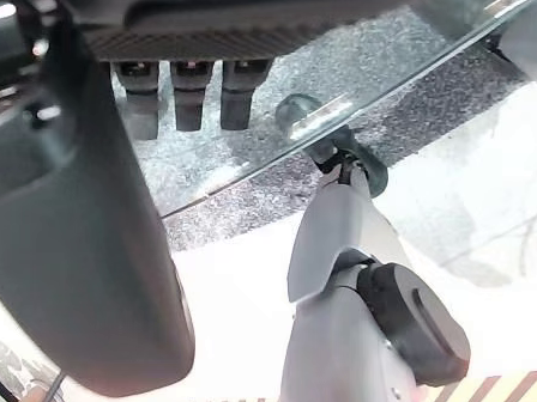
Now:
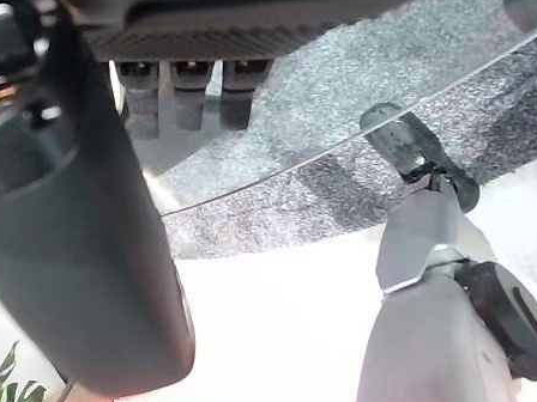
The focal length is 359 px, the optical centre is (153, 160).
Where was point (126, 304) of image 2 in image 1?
on the gripper
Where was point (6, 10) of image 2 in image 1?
moved
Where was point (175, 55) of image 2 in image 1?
on the gripper
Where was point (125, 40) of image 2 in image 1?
on the gripper
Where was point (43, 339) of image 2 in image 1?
on the gripper
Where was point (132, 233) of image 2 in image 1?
on the gripper
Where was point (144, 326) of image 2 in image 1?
on the gripper
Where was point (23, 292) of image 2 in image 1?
on the gripper
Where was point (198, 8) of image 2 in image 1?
on the gripper
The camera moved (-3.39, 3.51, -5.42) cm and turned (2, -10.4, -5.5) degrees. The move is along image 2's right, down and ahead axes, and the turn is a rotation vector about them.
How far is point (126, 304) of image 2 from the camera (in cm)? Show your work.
In image 1: it moves with the camera, so can't triangulate
Estimated depth ≈ 6.8 cm
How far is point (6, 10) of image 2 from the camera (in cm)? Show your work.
In image 1: it moved, so can't triangulate
Estimated depth ≈ 4.9 cm
